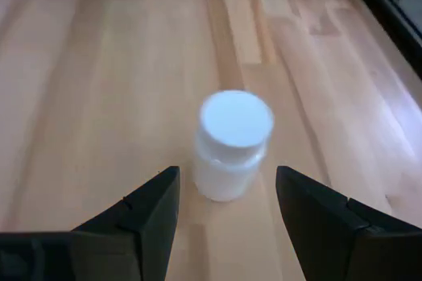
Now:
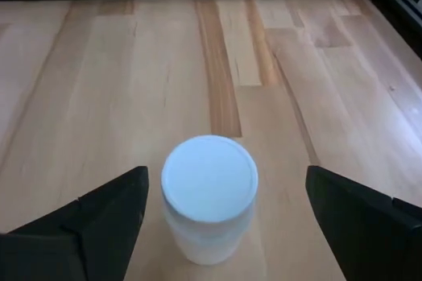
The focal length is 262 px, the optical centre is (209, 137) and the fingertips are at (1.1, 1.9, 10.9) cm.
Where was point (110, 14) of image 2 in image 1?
out of view
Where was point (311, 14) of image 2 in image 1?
[307, 4]
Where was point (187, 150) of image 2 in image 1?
[220, 101]
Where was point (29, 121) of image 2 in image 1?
[59, 88]
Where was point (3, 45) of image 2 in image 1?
[26, 18]
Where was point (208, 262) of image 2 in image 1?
[221, 199]
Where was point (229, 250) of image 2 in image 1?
[239, 188]
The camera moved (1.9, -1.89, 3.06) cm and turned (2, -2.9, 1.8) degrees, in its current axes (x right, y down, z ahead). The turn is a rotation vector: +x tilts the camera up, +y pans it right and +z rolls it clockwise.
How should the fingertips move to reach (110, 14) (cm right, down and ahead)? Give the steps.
Same point in image 1: out of view, so can't triangulate
Depth by eye ~ 27.8 cm
Right of the camera = (x - centre x) * depth / focal length = (110 - 209) * 27.8 / 262 = -10.5 cm
Down from the camera = (y - centre y) * depth / focal length = (14 - 137) * 27.8 / 262 = -13.1 cm
Offset = (right, down, depth) - fingertips = (-10.5, -13.1, 27.8) - (1.1, 1.9, 10.9) = (-11.6, -15.0, 16.9) cm
Would the fingertips close on that exact spot? no
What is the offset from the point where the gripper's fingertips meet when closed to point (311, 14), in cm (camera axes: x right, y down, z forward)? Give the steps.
Same point in image 1: (307, 4)
Lens distortion: small
Without the rotation = (307, 4) rotated by (-2, 2.9, -1.8) degrees = (316, 10)
Shift in x = 316 - 311 = 5 px, too small to triangulate
Depth by eye ~ 28.4 cm
Right of the camera ~ 11.2 cm
Down from the camera ~ -13.4 cm
Offset = (right, down, depth) - fingertips = (11.2, -13.4, 28.4) - (1.1, 1.9, 10.9) = (10.1, -15.3, 17.5) cm
Would the fingertips close on that exact spot? no
